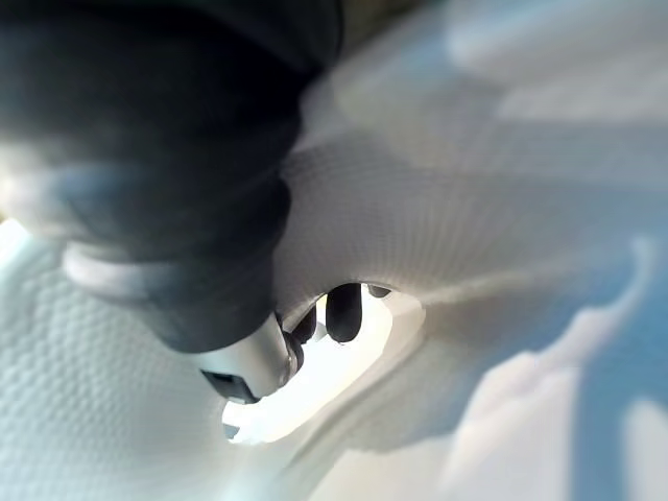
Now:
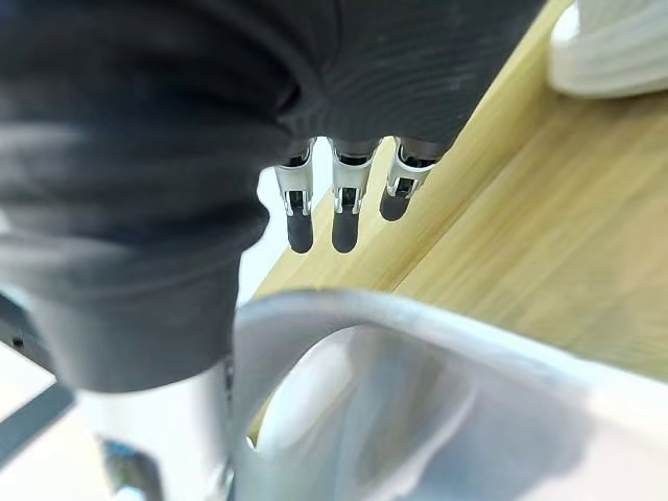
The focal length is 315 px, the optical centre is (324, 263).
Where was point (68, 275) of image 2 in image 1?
moved
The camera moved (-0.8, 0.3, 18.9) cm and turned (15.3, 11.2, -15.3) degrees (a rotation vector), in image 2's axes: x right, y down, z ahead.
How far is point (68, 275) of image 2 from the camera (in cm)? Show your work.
In image 1: it moved, so can't triangulate
Depth ~ 4.4 cm
